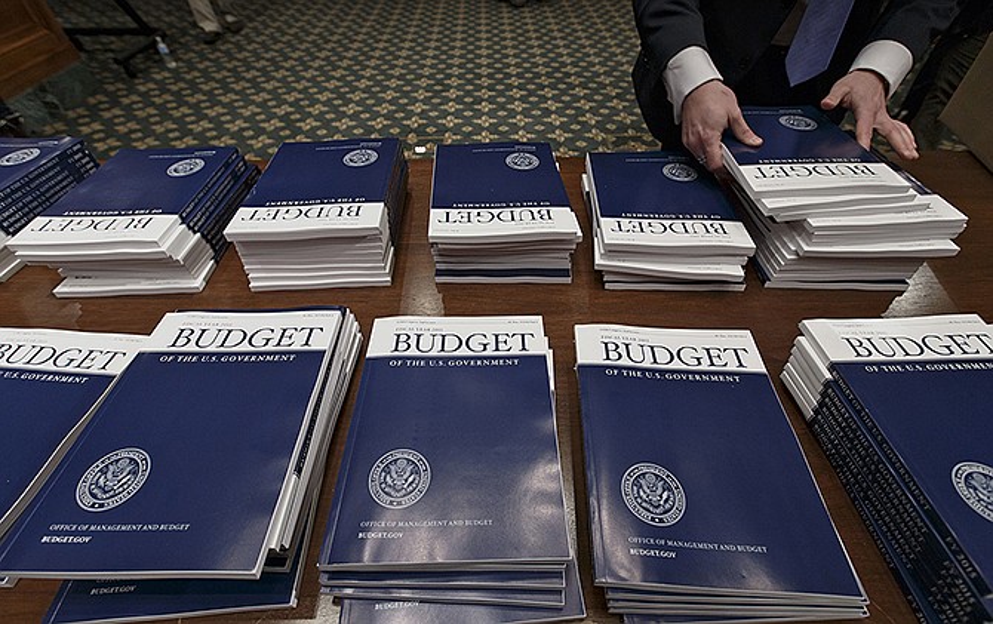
How much further from the camera does pixel column 480, row 280 appear to be than pixel column 122, row 486? In metres, please. Answer in a sentence.
The extra depth of pixel column 480, row 280 over pixel column 122, row 486 is 0.291 m.
Say whether the blue and white booklet seen at column 703, row 479 is located less than 0.36 m from the camera that shot this.
No
depth from camera for pixel column 860, row 177
In metres, please. Answer in a sentence.
In this image, the depth of pixel column 860, row 177 is roughly 0.786 m.
